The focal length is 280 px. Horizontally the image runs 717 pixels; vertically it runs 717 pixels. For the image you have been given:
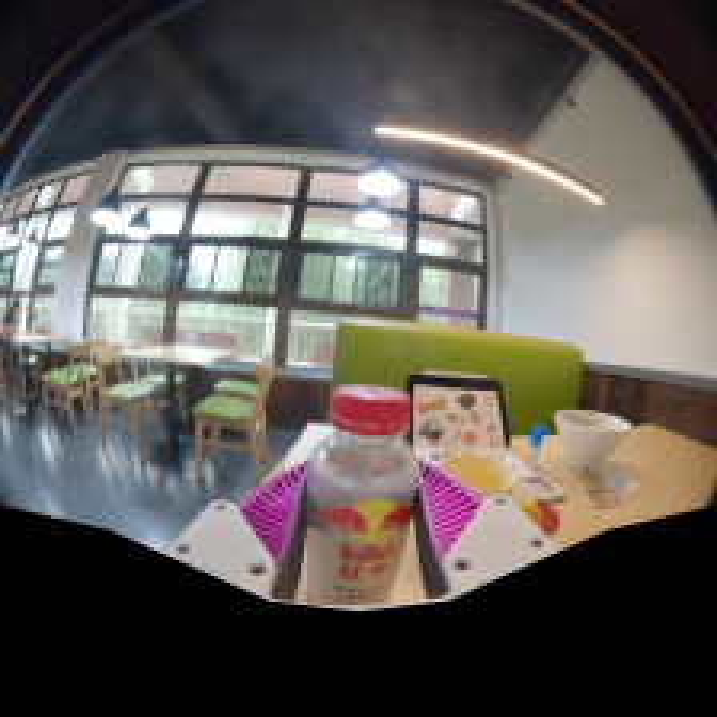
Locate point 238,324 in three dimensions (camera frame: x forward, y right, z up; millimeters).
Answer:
(2812, -1315, 346)

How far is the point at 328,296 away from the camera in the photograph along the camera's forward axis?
2948mm

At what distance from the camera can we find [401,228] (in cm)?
300.1

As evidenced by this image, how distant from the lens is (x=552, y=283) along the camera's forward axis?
182.7 cm

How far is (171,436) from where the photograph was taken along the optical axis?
172.4 centimetres

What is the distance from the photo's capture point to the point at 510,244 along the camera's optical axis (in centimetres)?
252.0

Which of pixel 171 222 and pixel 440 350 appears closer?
pixel 440 350

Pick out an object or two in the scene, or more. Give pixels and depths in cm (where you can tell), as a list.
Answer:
- dark floor (97, 475)
- strip light (491, 152): 89.4 cm
- worktop (657, 481)
- white cup (590, 433): 33.9 cm

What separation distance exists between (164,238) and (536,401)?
371.4 centimetres

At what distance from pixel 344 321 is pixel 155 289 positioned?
2667 millimetres

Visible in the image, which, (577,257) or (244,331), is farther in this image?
(244,331)

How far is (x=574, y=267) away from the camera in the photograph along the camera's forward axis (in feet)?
4.955

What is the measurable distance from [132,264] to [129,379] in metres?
1.424

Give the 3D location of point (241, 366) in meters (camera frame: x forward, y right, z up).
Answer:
(2.583, -1.167, -0.094)

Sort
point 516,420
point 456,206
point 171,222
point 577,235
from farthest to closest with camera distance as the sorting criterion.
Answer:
point 456,206 → point 171,222 → point 577,235 → point 516,420

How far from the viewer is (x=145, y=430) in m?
1.972

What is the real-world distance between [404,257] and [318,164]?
155.7 centimetres

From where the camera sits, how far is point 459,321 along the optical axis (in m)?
3.075
